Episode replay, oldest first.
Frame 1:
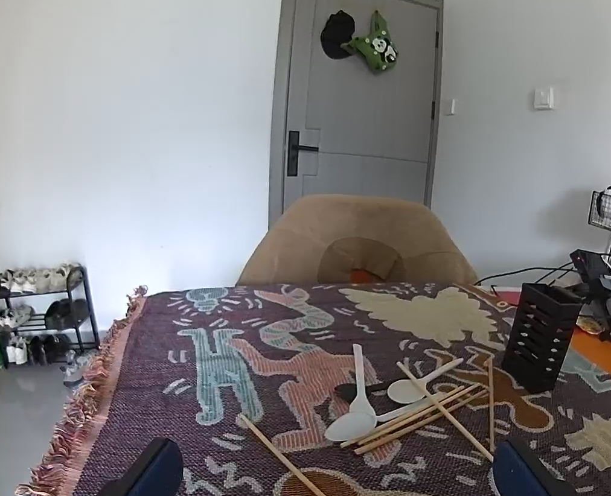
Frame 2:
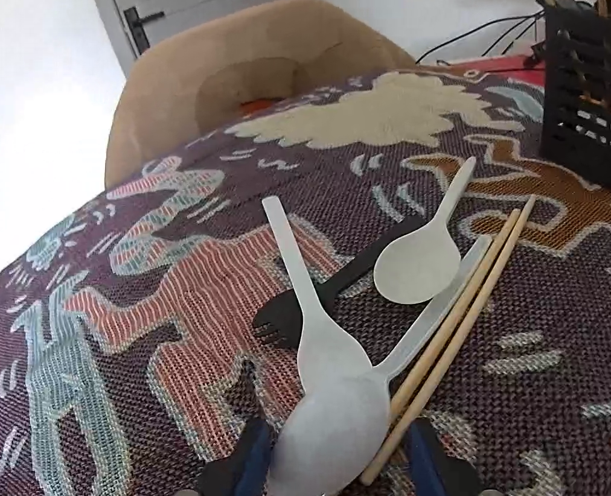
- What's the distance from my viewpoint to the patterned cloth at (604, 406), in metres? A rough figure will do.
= 0.10
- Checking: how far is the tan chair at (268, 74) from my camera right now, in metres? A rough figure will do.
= 0.63
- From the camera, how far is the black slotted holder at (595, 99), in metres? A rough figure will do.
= 0.18
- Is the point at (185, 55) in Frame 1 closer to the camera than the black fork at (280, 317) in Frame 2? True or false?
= False.
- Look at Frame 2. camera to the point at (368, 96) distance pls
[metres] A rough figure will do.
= 0.42
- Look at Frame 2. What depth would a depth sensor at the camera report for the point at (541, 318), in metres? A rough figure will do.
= 0.14
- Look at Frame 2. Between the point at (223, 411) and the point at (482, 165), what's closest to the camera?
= point at (223, 411)
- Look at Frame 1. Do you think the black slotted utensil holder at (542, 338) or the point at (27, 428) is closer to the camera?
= black slotted utensil holder at (542, 338)
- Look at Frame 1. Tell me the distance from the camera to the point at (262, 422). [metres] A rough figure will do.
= 0.33
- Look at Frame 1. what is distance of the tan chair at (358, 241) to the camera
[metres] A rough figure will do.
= 0.94
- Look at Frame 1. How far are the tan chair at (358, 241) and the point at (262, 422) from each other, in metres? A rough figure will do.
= 0.66
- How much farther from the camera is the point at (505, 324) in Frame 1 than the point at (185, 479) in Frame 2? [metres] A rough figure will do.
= 0.46
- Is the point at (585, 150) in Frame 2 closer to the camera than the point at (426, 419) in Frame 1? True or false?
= True.
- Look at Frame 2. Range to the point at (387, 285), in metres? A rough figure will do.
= 0.16
